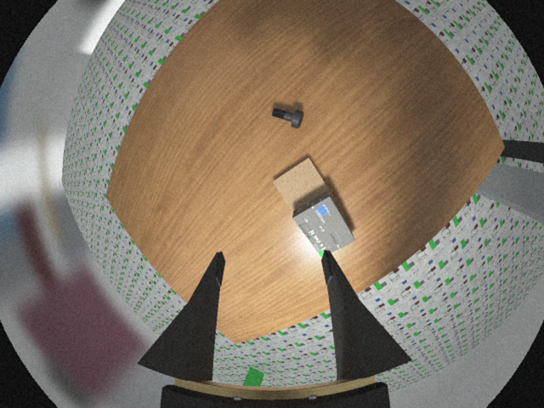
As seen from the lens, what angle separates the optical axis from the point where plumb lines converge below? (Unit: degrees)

21 degrees

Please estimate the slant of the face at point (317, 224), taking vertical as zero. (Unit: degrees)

82 degrees

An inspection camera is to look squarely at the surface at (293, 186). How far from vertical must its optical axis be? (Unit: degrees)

0 degrees

